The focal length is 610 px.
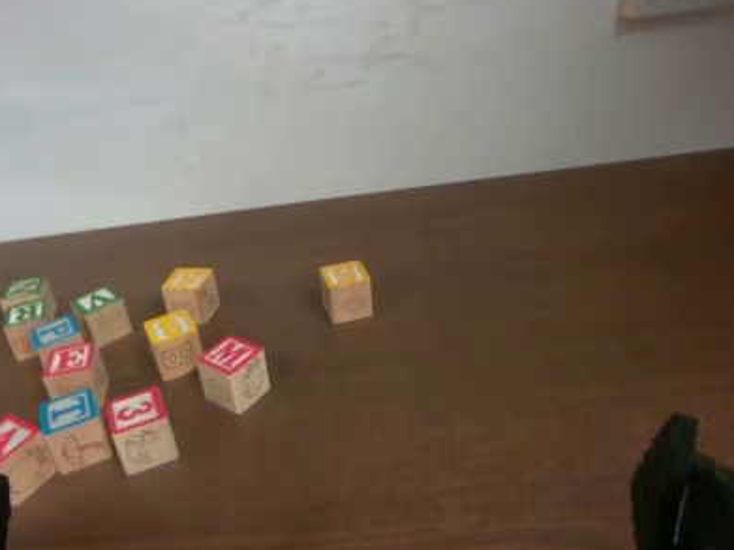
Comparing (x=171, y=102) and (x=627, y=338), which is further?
(x=171, y=102)

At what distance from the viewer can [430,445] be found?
0.332 m

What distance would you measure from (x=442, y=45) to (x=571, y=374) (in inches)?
13.29

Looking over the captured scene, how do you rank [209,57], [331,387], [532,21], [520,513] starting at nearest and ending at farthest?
1. [520,513]
2. [331,387]
3. [209,57]
4. [532,21]

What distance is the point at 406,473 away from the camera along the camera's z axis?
0.316m

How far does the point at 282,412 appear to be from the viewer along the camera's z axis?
359 millimetres

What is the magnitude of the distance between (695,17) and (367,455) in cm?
52.8

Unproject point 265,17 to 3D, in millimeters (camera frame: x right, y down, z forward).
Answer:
(-91, -230, 532)

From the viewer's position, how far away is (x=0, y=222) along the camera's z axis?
1.917 feet

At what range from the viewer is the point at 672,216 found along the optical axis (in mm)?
549

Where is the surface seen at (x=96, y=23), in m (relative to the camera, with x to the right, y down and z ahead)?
(-0.239, -0.223, 0.509)

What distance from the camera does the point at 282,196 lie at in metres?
0.621

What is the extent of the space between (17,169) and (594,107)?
1.881ft

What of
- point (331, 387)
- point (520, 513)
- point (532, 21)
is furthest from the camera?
point (532, 21)

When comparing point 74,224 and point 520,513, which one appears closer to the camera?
point 520,513

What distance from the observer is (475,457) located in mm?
325

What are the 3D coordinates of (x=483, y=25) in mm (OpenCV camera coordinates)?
(105, -229, 570)

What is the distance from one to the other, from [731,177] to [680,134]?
7.5cm

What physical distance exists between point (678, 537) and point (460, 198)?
1.741ft

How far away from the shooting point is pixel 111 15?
0.508m

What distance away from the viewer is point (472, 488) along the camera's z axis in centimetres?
30.7

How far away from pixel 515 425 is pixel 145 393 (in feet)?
0.674

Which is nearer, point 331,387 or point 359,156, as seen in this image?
point 331,387
